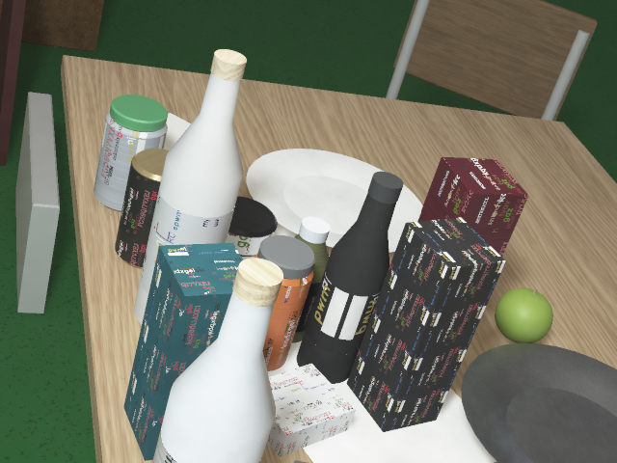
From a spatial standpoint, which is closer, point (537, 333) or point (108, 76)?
point (537, 333)

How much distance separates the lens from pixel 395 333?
0.996 m

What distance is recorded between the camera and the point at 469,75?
2.536 metres

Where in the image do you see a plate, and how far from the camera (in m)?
(322, 191), 1.391 m

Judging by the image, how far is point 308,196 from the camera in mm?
1370

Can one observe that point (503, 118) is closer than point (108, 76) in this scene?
No

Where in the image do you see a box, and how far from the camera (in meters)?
(306, 410), 0.981 meters

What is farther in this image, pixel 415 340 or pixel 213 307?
pixel 415 340

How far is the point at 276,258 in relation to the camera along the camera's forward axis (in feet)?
3.247

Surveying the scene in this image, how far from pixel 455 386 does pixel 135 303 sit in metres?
0.354

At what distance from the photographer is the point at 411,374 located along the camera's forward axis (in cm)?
99.1

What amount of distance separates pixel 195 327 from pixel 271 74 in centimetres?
299.4

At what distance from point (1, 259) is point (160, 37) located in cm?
154.1

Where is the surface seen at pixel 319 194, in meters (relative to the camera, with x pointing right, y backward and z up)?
(0.015, -1.382, 0.050)

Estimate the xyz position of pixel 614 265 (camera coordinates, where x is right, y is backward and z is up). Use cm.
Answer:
(42.5, -143.8, -4.8)

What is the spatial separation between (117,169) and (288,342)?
312mm

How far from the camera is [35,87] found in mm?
3227

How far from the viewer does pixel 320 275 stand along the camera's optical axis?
41.99 inches

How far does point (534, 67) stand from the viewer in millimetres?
2474
